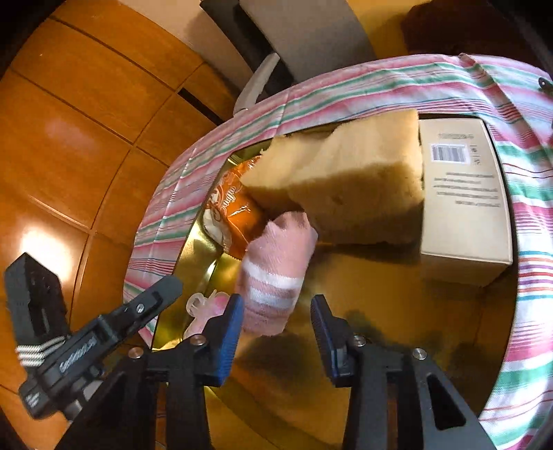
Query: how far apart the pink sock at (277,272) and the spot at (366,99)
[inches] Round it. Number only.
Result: 9
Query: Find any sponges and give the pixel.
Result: (352,183)
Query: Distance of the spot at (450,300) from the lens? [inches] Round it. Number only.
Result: 4
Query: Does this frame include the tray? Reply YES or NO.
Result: YES
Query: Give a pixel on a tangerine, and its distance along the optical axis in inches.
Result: Not visible
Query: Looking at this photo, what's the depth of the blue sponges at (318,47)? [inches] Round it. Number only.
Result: No blue sponges visible
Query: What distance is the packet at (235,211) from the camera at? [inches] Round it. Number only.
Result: 7
